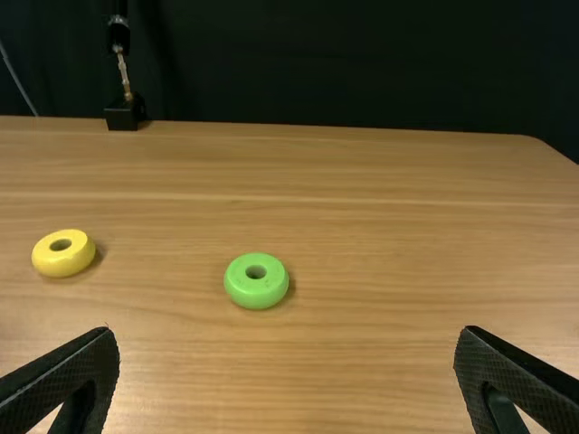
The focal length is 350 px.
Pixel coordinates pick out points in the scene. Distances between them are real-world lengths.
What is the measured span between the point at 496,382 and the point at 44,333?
0.291 metres

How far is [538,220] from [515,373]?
16.40 inches

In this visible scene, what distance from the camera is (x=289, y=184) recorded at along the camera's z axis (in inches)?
17.30

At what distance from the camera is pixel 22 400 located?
0.063 metres

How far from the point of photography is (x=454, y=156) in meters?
0.527

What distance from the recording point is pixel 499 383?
0.075 m

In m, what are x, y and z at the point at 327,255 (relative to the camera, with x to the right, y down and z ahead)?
(0.043, 0.035, 0.339)

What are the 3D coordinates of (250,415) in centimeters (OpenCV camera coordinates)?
(-2.1, 12.3, 21.7)

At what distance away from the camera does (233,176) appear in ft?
1.477

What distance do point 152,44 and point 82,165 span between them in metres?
0.284

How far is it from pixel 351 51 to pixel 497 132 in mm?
323

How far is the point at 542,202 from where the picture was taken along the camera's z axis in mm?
432

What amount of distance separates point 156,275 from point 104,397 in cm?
22.8

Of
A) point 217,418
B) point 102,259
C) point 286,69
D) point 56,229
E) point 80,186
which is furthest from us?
point 286,69

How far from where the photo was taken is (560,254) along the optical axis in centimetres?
35.4

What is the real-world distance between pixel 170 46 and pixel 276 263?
19.69 inches

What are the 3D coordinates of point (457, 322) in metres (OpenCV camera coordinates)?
(0.140, 0.084, 0.281)

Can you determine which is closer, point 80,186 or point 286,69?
point 80,186

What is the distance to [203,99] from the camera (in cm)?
65.9

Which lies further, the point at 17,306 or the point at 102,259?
the point at 102,259

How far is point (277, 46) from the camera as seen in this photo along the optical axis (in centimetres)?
60.0

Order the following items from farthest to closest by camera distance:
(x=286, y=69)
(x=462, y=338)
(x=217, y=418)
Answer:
(x=286, y=69)
(x=217, y=418)
(x=462, y=338)

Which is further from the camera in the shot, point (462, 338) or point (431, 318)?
point (431, 318)
